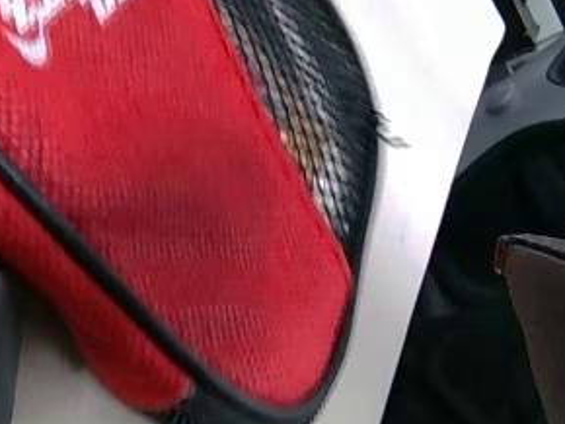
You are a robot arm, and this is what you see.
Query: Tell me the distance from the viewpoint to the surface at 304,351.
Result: Approximately 133 millimeters.
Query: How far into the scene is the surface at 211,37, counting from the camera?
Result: Approximately 137 millimeters.
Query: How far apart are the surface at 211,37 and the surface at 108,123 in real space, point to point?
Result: Approximately 39 millimeters.
